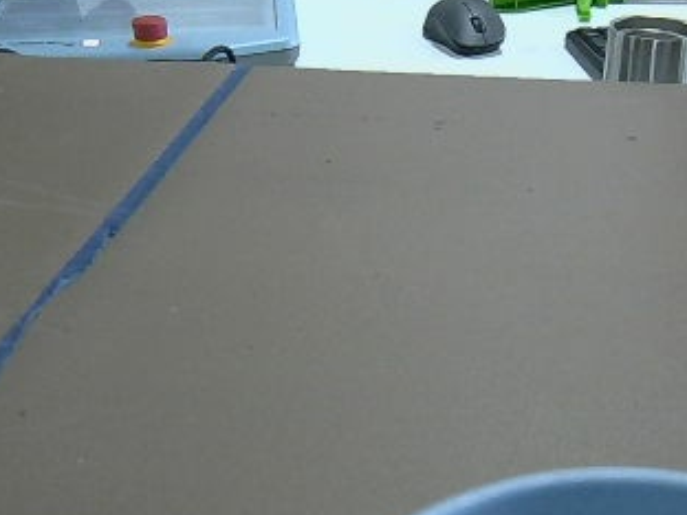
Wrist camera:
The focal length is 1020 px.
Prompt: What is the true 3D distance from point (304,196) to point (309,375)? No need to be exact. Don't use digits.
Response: one hundred forty-two millimetres

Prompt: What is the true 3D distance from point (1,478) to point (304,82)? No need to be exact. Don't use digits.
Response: three hundred fifty-six millimetres

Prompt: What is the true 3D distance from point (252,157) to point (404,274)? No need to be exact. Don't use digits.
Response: one hundred thirty-nine millimetres

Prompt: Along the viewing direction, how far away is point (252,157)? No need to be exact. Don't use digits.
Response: five hundred eleven millimetres

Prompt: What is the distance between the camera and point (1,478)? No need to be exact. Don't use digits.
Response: three hundred four millimetres

